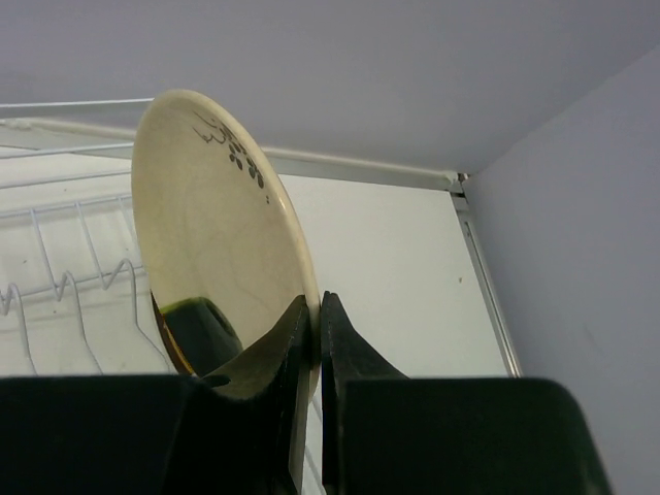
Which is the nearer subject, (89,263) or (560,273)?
(89,263)

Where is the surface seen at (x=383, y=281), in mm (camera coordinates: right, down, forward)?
(56, 34, 450)

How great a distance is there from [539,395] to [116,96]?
400mm

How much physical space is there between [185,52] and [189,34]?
0.68 inches

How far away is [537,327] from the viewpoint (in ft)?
1.719

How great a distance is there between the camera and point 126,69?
32.4 centimetres

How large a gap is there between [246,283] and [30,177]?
0.838 feet

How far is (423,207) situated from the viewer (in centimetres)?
53.2

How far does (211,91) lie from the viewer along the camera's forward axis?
0.363 metres

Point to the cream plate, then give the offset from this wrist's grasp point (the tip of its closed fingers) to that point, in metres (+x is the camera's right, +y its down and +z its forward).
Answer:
[212, 238], offset (-0.052, -0.025, 0.047)

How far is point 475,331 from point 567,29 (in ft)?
1.073

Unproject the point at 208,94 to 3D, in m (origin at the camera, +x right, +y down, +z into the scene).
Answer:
(-0.111, -0.141, 0.365)

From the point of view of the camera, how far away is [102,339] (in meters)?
0.301

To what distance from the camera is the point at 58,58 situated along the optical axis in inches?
11.90

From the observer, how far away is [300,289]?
0.150 meters

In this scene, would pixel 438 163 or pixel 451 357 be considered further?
pixel 438 163

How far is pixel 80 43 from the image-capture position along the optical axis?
29.5cm

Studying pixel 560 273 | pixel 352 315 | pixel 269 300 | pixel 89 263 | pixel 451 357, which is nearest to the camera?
pixel 269 300
